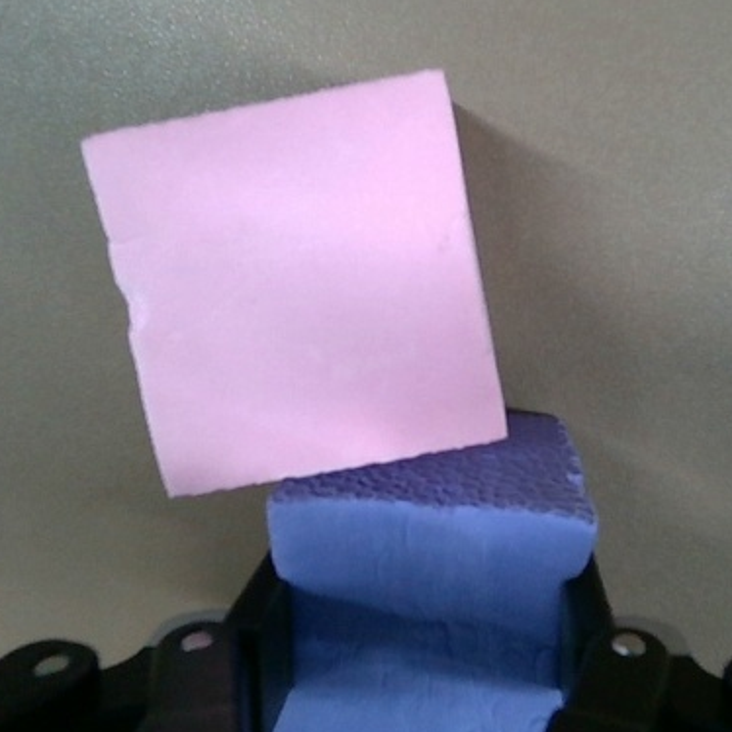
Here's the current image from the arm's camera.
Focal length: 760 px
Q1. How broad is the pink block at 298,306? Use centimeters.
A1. about 5.8 cm

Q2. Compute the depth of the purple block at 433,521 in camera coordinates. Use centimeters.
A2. about 13.2 cm

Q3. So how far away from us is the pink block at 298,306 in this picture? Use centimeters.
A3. about 12.4 cm

